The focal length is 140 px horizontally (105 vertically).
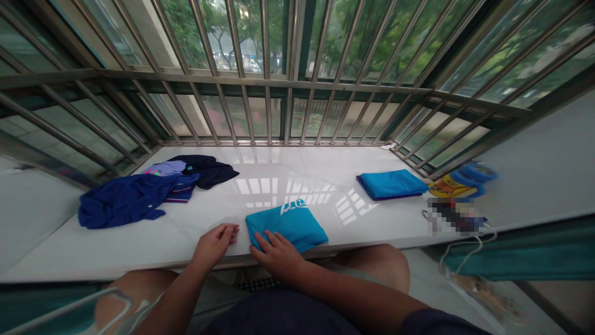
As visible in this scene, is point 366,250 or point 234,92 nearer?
point 366,250

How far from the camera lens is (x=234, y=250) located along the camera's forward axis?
43.1 cm

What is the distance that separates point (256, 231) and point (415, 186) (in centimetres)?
66.8

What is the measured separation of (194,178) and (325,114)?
0.73 meters

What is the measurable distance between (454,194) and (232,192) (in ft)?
4.82

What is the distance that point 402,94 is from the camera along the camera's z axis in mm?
737

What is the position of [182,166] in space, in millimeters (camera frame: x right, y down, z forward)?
(-494, 21, 640)

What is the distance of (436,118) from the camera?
29.39 inches

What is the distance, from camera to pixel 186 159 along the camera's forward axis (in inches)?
27.21

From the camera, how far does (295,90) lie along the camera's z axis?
0.67m

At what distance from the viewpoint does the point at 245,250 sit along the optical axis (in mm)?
433

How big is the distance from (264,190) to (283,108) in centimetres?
102.7

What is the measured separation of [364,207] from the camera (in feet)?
4.49

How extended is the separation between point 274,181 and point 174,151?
0.81 m

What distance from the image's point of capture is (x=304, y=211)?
52.3cm

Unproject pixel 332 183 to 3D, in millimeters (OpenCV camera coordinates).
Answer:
(328, 222, 1196)

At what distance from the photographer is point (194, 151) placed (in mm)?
801

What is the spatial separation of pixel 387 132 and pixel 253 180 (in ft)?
3.74

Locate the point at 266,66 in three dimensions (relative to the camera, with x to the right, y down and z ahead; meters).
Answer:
(-0.104, -0.485, 0.549)
